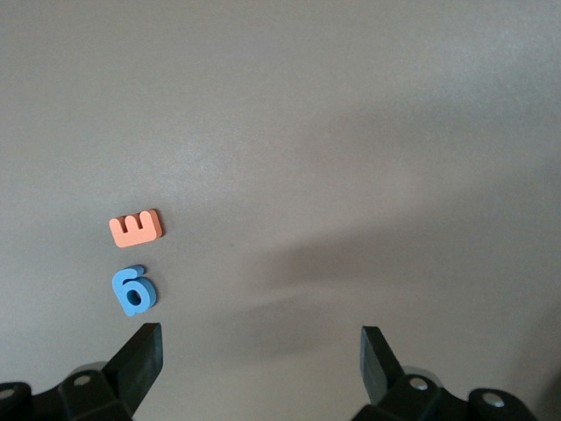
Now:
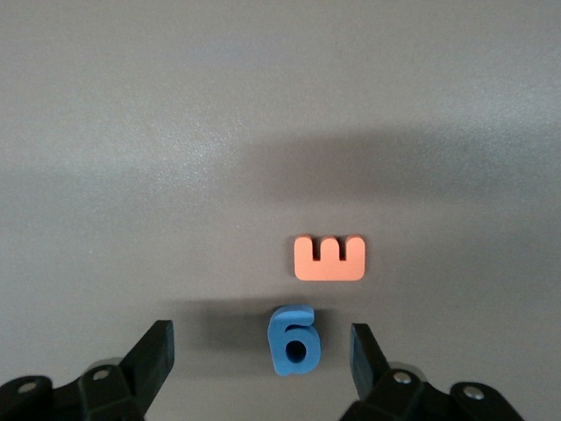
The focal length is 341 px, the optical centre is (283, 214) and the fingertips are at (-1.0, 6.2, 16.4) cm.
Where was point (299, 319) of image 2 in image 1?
[128, 274]
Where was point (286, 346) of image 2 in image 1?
[127, 295]
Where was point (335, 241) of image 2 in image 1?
[132, 217]
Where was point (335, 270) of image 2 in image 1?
[138, 236]
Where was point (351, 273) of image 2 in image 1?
[148, 236]
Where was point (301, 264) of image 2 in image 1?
[118, 237]
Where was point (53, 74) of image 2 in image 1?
out of view
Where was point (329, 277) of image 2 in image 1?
[136, 242]
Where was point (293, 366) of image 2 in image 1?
[135, 308]
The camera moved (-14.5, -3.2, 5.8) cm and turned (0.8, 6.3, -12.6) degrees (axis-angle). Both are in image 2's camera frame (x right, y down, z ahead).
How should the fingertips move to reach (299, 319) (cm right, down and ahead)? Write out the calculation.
Same point in image 1: (128, 274)
Lens distortion: small
With the camera's turn undone = (128, 274) rotated by (-0.8, -6.3, 12.6) degrees = (69, 241)
Parallax in x = 69 - 299 = -230 px
Pixels from centre = 69 - 283 = -214 px
Depth = (focal length * move right - pixels from centre * move ahead) / parallax = (341 * (-14.5) - (-214) * 5.8) / (-230) = (-4944.5 - (-1241.2)) / (-230) = -3703.3 / (-230) = 16.1 cm
Right of the camera = (x - centre x) * depth / focal length = (299 - 283) * 16.1 / 341 = 0.8 cm
Down from the camera = (y - centre y) * depth / focal length = (319 - 214) * 16.1 / 341 = 5.0 cm
From the fingertips = (right, down, depth) - fingertips = (0.8, 5.0, 16.1) - (-1.0, 6.2, 16.4) = (1.8, -1.2, -0.3) cm
Between the fingers? maybe
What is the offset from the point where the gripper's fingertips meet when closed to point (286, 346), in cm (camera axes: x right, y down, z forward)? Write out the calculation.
Same point in image 1: (127, 295)
Lens distortion: small
With the camera's turn undone = (127, 295) rotated by (-0.8, -6.3, 12.6) degrees = (63, 263)
Parallax in x = 63 - 286 = -223 px
Pixels from centre = 63 - 283 = -220 px
Depth = (focal length * move right - pixels from centre * move ahead) / parallax = (341 * (-14.5) - (-220) * 5.8) / (-223) = (-4944.5 - (-1276)) / (-223) = -3668.5 / (-223) = 16.5 cm
Right of the camera = (x - centre x) * depth / focal length = (286 - 283) * 16.5 / 341 = 0.1 cm
Down from the camera = (y - centre y) * depth / focal length = (346 - 214) * 16.5 / 341 = 6.4 cm
From the fingertips = (right, down, depth) - fingertips = (0.1, 6.4, 16.5) - (-1.0, 6.2, 16.4) = (1.1, 0.2, 0.1) cm
Between the fingers? yes
